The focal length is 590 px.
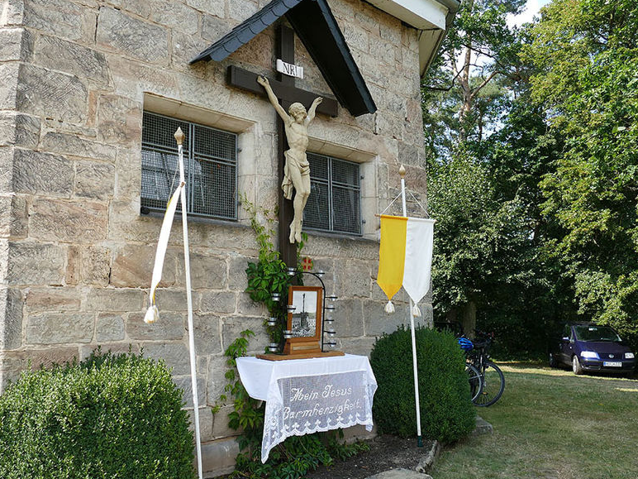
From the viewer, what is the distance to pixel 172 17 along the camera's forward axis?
507cm

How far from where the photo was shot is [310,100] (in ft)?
19.7

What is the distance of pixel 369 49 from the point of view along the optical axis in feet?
22.8

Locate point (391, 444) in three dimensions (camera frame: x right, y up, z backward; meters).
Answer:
(0.73, -2.05, -5.91)

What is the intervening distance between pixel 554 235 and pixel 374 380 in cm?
1475

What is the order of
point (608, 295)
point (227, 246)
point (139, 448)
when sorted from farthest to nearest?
point (608, 295) → point (227, 246) → point (139, 448)

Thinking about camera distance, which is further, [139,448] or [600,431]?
[600,431]

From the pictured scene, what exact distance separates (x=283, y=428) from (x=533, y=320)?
16203 millimetres

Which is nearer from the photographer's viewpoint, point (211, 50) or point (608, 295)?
point (211, 50)

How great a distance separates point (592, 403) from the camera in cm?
923

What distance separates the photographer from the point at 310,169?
6351mm

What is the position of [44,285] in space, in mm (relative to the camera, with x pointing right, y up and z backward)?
(-1910, -314, -4123)

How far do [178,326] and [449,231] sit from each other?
13162mm

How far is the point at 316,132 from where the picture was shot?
20.3 ft

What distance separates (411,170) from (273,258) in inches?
102

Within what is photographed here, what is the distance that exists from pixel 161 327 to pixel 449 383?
9.82 feet

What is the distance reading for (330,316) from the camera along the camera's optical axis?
6.00 meters

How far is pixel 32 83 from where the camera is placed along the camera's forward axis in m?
4.23

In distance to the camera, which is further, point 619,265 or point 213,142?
point 619,265

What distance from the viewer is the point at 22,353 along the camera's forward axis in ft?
13.0

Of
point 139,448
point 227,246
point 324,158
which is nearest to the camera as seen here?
point 139,448

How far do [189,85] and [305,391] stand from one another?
2.80m

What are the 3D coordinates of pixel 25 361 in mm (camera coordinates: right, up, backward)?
(-1958, -814, -3971)
